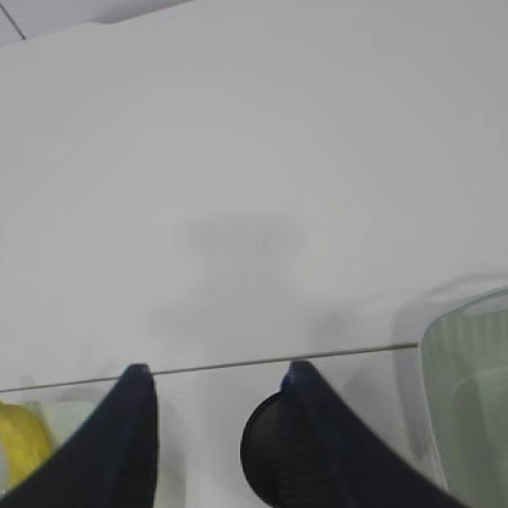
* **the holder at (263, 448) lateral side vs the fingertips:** right
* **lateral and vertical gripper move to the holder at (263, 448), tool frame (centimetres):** 4.1 right, 24.1 down
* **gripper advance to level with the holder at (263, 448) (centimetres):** 24.3
